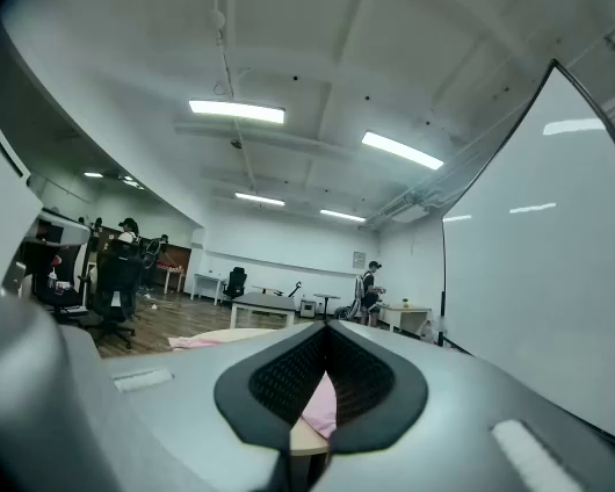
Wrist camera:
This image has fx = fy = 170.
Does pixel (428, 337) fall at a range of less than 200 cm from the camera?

No

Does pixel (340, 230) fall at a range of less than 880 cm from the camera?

Yes

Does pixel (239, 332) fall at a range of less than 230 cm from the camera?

Yes

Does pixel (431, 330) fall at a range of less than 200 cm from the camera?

No

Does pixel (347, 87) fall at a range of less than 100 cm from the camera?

No

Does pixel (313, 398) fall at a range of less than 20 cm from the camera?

No

